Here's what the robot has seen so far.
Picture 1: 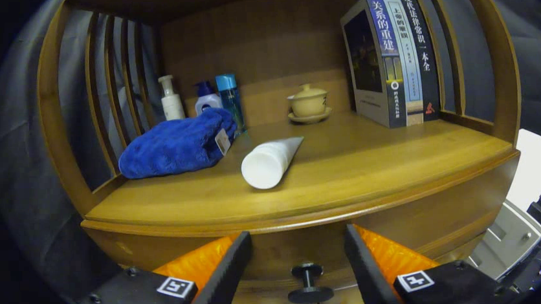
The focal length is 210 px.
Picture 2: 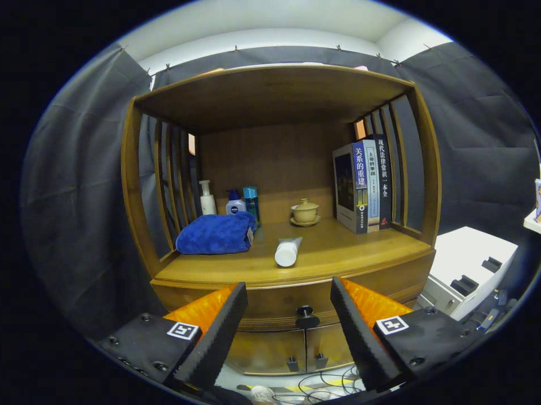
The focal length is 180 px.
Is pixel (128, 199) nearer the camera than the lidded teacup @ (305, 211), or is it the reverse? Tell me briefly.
Closer: pixel (128, 199)

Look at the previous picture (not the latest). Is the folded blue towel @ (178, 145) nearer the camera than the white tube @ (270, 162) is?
No.

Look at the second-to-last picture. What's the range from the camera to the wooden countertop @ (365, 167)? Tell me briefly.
Somewhere near 19.3 centimetres.

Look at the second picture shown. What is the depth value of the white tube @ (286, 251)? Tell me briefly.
It's 29.9 centimetres away.

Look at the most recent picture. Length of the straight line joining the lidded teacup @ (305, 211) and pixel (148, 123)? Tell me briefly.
Somewhere around 117.4 centimetres.

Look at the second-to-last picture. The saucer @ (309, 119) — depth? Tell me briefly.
Around 39.4 centimetres.

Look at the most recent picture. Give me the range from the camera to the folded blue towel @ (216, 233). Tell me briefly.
38.7 centimetres.

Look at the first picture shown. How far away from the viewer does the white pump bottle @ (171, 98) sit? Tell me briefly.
43.7 centimetres or so.

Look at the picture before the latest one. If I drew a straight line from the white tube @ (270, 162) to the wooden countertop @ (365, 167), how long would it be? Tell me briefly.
Close to 9.4 centimetres.

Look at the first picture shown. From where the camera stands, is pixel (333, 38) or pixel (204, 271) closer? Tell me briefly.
Pixel (204, 271), it seems.

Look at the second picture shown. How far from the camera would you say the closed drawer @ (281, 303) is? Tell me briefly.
Around 25.4 centimetres.

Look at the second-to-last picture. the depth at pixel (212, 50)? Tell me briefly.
I'd say 44.6 centimetres.

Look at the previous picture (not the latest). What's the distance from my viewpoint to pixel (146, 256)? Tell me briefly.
Somewhere near 17.4 centimetres.

